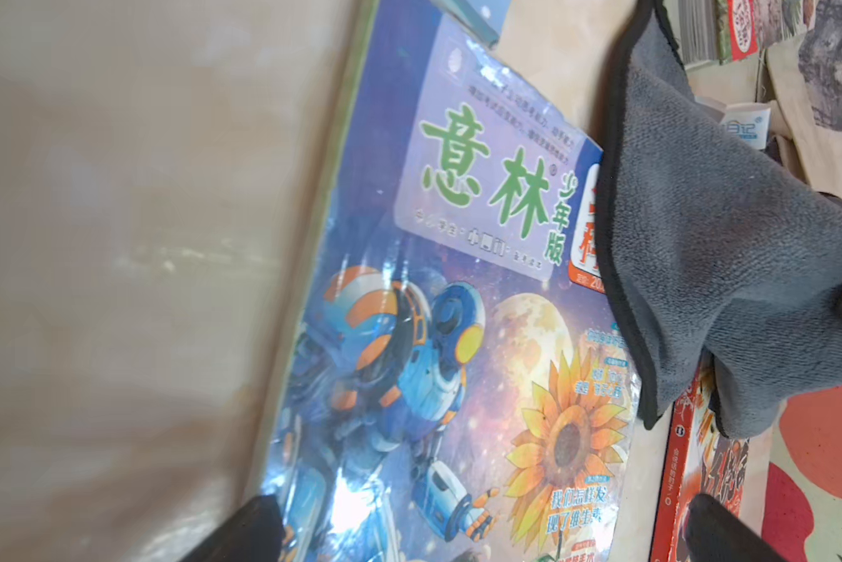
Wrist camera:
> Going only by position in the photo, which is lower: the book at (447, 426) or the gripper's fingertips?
the gripper's fingertips
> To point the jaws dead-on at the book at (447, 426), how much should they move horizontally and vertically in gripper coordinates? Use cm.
left by 1.3 and down by 2.3
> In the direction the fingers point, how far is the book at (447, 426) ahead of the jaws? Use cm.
4.7
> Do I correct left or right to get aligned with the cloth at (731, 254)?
right
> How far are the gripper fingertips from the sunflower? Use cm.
11.4
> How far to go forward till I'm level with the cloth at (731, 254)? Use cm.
11.9
